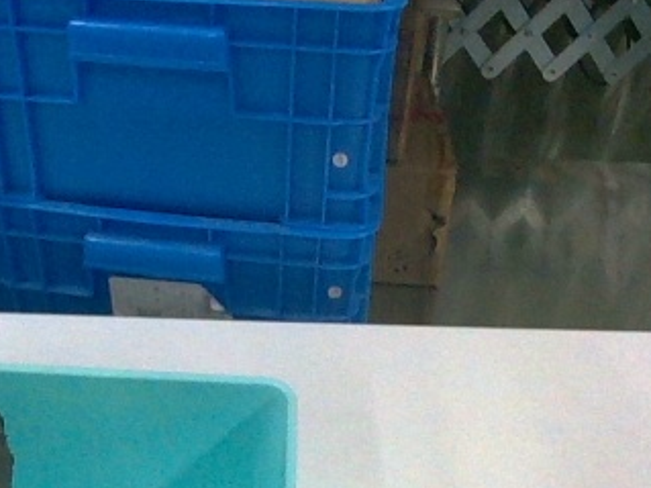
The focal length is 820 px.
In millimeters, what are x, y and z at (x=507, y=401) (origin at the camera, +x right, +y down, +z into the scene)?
(111, 98, 512)

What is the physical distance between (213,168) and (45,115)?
12.2 centimetres

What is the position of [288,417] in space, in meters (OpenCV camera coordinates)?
(-0.015, 0.069, 0.322)

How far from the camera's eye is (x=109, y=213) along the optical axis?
1.926 feet

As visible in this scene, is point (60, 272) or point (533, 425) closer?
point (533, 425)

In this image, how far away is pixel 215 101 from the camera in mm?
547

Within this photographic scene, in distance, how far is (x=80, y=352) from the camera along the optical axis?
1.720ft

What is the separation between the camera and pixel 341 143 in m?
0.560

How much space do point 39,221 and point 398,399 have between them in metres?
0.295

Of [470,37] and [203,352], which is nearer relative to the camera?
[203,352]

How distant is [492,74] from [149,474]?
126.1 cm

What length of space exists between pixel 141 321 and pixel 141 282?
0.066 metres

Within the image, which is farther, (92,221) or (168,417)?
(92,221)

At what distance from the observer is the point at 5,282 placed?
63.1 cm

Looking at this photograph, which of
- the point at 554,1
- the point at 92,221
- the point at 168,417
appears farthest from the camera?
the point at 554,1

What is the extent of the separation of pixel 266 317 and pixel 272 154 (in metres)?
0.133

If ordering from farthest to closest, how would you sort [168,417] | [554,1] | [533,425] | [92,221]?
[554,1], [92,221], [533,425], [168,417]

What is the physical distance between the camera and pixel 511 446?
1.565 ft

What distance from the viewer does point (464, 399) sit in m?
0.511

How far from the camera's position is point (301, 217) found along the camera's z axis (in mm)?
587

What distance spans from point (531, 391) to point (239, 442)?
0.236 metres

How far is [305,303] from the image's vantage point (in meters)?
0.618

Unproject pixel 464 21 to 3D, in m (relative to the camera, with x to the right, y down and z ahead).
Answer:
(0.238, -0.385, 1.443)
